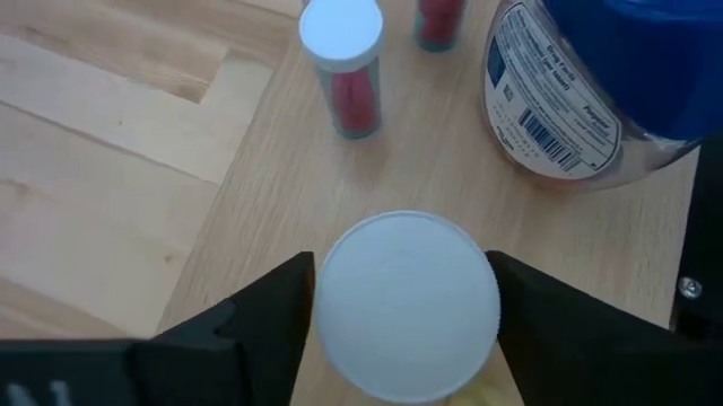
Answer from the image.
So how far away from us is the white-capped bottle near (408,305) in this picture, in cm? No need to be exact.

8 cm

